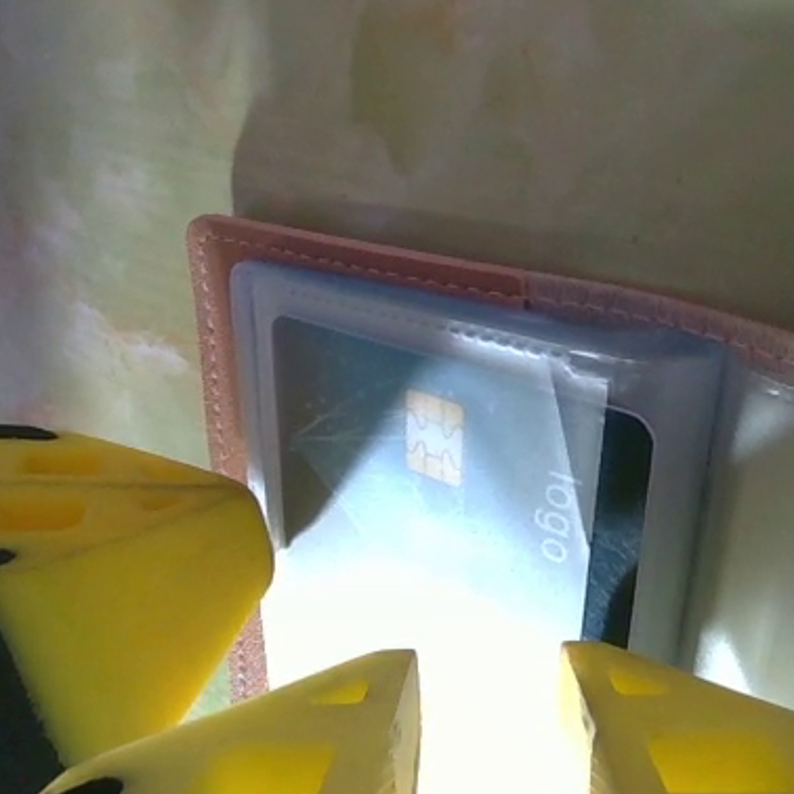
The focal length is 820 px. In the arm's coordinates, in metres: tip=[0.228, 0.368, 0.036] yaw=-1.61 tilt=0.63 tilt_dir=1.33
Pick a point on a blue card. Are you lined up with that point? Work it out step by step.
Blue card: at (469, 471)
Going straight down, the gripper lands at: (527, 647)
Offset right in the picture ≈ -0.007 m
Offset up in the picture ≈ 0.023 m
Picture right, in the arm's axes = (cos(yaw), sin(yaw)) = (cos(-1.61), sin(-1.61)) = (-0.039, -0.999)
Picture up, in the arm's axes = (-sin(yaw), cos(yaw)) = (0.999, -0.039)
Move = offset right × picture right + offset up × picture up = -0.007 × (-0.039, -0.999) + 0.023 × (0.999, -0.039) = (0.023, 0.006) m
Target = tip + move = (0.228, 0.368) + (0.023, 0.006) = (0.251, 0.374) m
Length of the move = √(0.023² + 0.006²) = 0.024 m
Lined up (within 0.02 m)? 0.024 ≥ 0.02, so no
